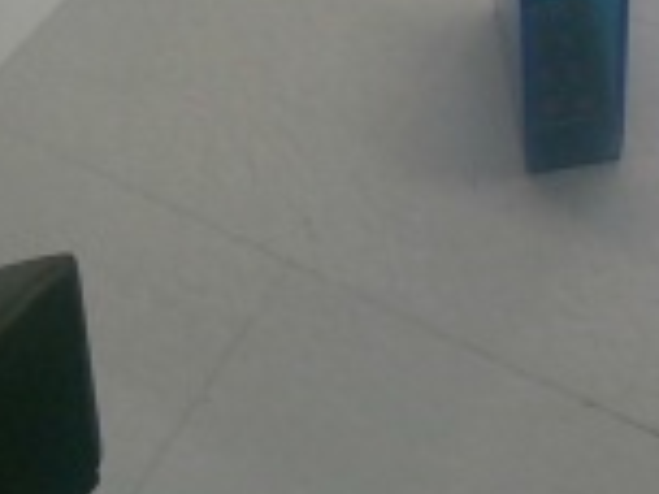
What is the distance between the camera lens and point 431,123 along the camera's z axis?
21.3 cm

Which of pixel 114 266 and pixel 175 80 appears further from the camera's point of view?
pixel 175 80

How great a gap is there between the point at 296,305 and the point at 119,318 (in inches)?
1.51

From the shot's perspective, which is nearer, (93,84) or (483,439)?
(483,439)

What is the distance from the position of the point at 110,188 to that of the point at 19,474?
5.90 inches

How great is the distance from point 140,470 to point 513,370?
0.07 meters

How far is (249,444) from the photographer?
18.7cm

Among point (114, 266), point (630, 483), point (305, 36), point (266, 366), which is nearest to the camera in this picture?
point (630, 483)

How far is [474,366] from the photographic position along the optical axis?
18.3 cm

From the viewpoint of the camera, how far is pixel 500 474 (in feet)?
0.56

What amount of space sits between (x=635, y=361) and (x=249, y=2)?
0.13 m

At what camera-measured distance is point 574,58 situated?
170 millimetres

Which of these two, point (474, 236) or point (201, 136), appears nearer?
point (474, 236)

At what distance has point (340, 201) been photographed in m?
0.21

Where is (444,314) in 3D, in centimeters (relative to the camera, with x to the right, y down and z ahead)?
(2.4, 1.4, 19.0)

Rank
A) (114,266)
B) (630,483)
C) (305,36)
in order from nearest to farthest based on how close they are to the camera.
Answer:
(630,483) → (114,266) → (305,36)

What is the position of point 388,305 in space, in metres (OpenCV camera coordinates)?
(0.013, 0.012, 0.194)

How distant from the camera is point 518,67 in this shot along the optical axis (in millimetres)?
178

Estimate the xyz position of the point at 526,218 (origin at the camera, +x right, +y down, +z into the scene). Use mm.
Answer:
(42, -6, 196)

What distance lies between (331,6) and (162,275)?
0.263ft

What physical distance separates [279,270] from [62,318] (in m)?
0.12

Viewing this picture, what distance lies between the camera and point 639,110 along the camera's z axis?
203mm

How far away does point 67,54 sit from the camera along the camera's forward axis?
248 millimetres
